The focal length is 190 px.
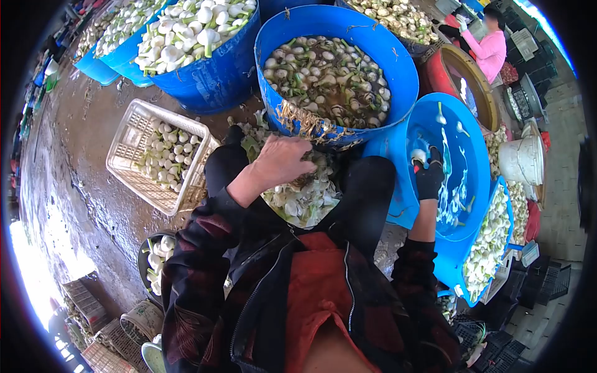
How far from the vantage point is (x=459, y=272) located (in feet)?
1.938

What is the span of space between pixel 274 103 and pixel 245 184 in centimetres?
36.0

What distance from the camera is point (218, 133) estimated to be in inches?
35.64

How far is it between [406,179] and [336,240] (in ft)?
0.939

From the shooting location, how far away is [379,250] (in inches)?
38.21

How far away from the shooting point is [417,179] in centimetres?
38.7

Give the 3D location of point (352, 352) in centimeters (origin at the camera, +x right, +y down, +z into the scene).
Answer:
(5.8, 18.4, 14.3)

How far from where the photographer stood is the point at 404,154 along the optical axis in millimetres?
513

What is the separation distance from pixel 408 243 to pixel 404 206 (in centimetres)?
23.4

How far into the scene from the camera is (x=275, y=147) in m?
0.319

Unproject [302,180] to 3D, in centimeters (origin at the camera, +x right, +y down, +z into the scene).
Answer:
(0.9, -1.5, 68.0)

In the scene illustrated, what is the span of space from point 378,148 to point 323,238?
45.4 cm

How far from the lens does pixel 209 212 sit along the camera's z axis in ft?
0.882

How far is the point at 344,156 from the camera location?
957 millimetres

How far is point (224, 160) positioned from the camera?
0.448 meters

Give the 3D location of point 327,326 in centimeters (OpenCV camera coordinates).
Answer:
(3.5, 18.2, 19.4)
